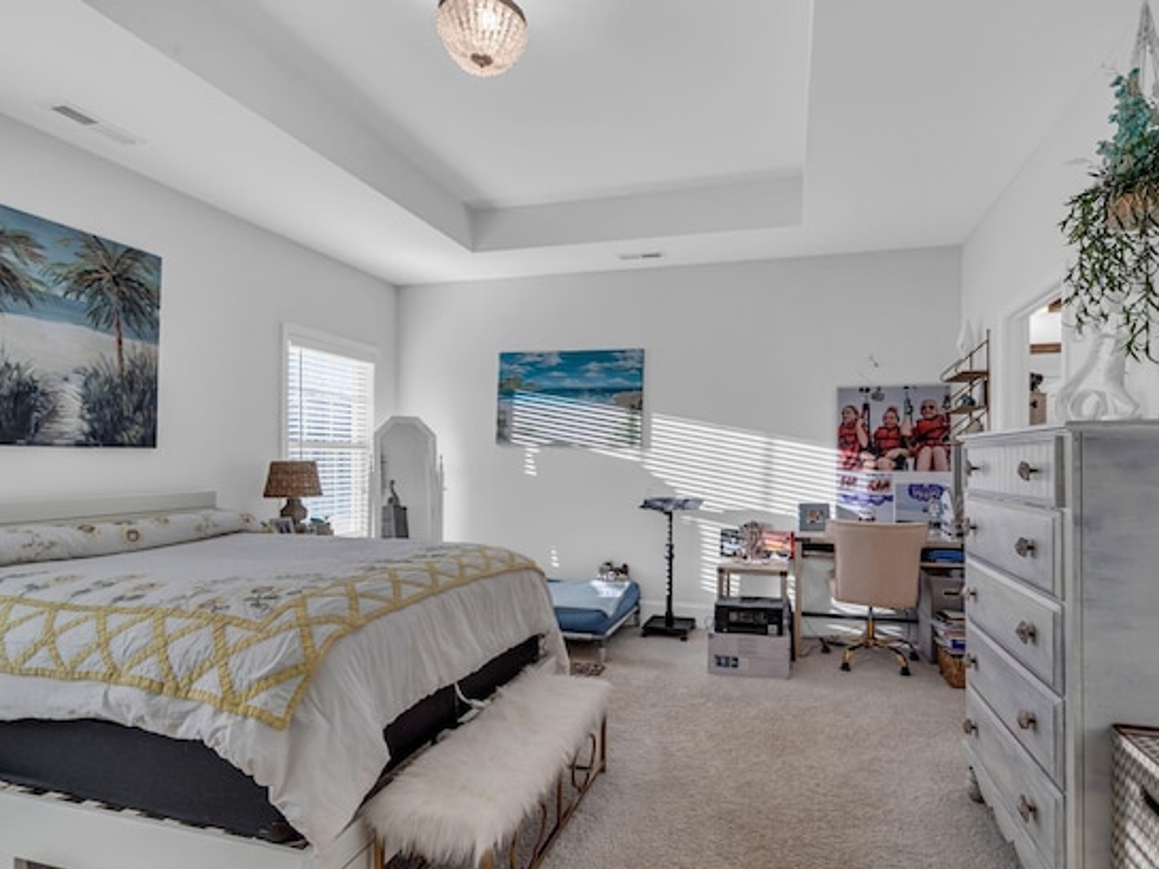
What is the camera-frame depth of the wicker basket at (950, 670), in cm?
353.7
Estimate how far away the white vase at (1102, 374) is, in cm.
187.4
